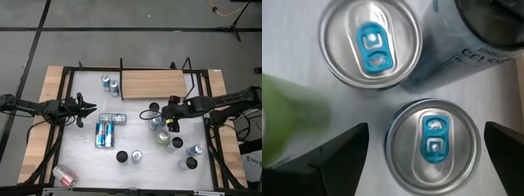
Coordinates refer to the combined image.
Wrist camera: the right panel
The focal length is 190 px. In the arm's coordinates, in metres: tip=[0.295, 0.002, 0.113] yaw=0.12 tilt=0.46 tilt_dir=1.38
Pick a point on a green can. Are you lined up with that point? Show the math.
Green can: pixel (272, 117)
Where the gripper would land: (426, 134)
Error right in the picture ≈ -0.086 m
Error up in the picture ≈ 0.009 m
Picture right, in the arm's axes = (cos(yaw), sin(yaw)) = (cos(0.12), sin(0.12)) = (0.993, 0.120)
Picture up, in the arm's axes = (-sin(yaw), cos(yaw)) = (-0.120, 0.993)
Move = error right · picture right + error up · picture up = -0.086 · (0.993, 0.120) + 0.009 · (-0.120, 0.993) = (-0.086, -0.001) m
New position = tip + move = (0.295, 0.002) + (-0.086, -0.001) = (0.209, 0.001) m
Length of the move = √((-0.086)² + (-0.001)²) = 0.086 m
Lined up (within 0.02 m)? 0.086 ≥ 0.02, so no
